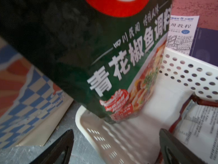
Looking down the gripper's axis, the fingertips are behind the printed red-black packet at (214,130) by 3.7 cm.
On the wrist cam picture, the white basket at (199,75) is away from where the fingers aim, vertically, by 1.5 cm up.
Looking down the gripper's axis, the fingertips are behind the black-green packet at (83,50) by 0.6 cm.
